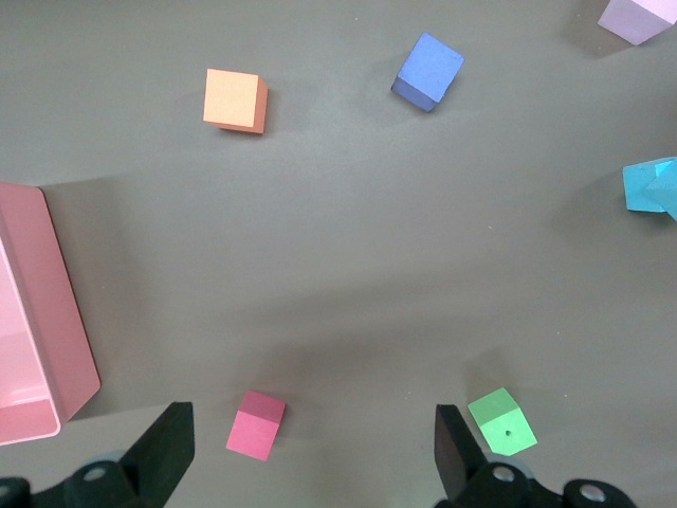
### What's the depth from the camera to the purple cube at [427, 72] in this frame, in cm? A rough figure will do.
47 cm

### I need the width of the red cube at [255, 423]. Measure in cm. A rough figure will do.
6 cm

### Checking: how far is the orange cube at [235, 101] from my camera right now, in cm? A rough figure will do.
48 cm

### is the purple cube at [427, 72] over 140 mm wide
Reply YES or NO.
NO

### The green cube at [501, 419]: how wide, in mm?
61 mm

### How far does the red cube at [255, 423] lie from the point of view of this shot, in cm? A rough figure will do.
55 cm

